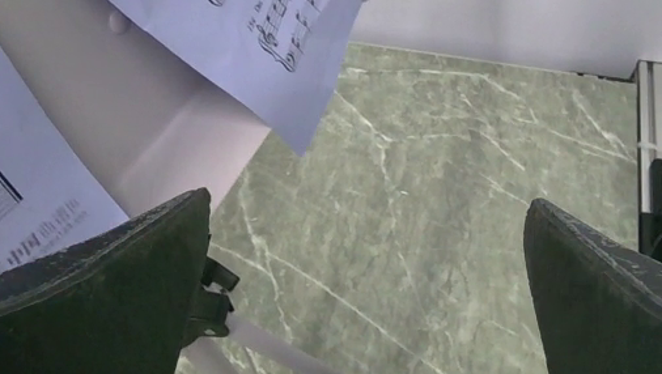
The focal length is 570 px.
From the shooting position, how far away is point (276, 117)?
0.220 m

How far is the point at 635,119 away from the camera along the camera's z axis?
723mm

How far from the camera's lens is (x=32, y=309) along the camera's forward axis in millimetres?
80

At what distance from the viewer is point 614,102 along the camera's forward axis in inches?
29.35

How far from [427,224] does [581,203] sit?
19.0 cm

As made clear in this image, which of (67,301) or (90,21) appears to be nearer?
(67,301)

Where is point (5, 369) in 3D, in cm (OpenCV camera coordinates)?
(-4.0, 2.2, 7.6)

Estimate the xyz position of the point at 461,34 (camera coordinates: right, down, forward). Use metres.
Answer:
(0.202, -0.236, 0.844)

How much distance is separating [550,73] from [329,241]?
411mm

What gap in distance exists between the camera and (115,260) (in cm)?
10.3

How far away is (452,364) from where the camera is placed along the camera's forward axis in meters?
0.576

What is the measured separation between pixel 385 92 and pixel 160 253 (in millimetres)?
714

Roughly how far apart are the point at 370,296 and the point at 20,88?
513 millimetres

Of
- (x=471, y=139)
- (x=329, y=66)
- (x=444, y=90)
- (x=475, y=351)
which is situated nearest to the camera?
(x=329, y=66)

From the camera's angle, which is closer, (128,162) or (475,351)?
(128,162)

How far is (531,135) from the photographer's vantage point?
731mm

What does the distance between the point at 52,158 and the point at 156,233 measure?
68 mm

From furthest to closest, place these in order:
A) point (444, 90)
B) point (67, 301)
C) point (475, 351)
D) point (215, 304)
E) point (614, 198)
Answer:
point (444, 90)
point (614, 198)
point (475, 351)
point (215, 304)
point (67, 301)

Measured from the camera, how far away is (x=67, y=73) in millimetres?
171

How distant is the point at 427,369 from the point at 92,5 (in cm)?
49.9

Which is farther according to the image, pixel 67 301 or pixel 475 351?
pixel 475 351

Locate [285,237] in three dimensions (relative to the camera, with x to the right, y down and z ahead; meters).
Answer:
(-0.051, 0.059, 0.690)

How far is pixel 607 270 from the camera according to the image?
0.304ft
